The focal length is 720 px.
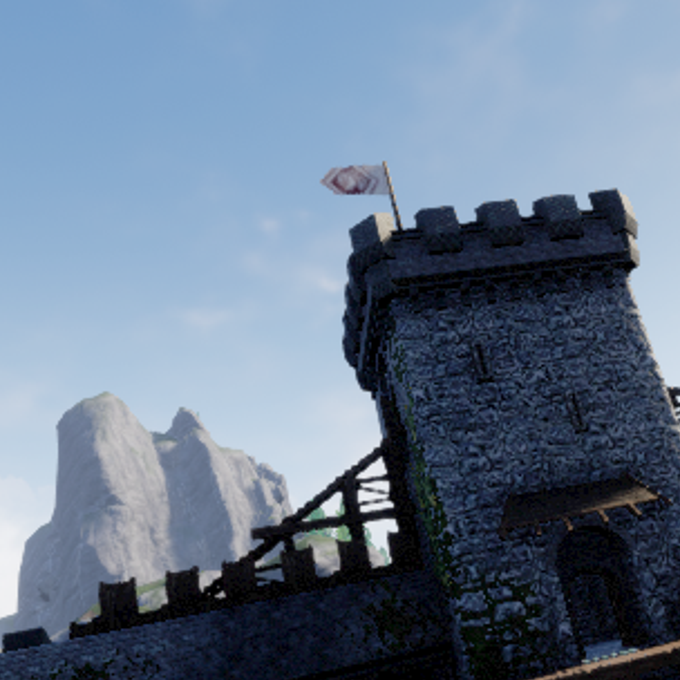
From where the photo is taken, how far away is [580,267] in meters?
27.7

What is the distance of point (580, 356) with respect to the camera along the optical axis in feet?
86.9

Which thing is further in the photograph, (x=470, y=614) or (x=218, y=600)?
(x=218, y=600)

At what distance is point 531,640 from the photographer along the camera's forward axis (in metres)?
22.2

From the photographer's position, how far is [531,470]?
80.7 feet

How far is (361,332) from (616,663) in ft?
60.1

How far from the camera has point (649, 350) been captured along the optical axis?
87.6 feet

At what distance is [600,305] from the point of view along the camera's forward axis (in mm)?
27426

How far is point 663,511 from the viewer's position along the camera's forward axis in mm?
24045

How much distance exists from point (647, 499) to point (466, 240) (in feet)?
38.8

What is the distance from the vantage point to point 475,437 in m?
25.1

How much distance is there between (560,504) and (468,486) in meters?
3.21

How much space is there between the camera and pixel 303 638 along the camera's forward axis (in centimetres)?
2382

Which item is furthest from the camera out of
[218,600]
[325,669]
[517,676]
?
[218,600]

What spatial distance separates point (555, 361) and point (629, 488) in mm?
5404

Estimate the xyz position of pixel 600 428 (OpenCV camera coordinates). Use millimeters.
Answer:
(9699, 3282, 25290)

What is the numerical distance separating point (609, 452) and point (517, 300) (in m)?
6.78

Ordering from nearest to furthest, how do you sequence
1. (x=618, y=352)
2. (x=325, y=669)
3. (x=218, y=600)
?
1. (x=325, y=669)
2. (x=218, y=600)
3. (x=618, y=352)

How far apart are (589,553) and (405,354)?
31.9 feet

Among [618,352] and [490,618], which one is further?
[618,352]

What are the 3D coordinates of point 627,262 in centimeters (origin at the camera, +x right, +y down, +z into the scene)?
(1172, -309, 2783)

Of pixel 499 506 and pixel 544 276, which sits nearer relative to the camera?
pixel 499 506

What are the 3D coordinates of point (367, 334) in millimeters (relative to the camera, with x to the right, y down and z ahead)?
(1401, -189, 31145)
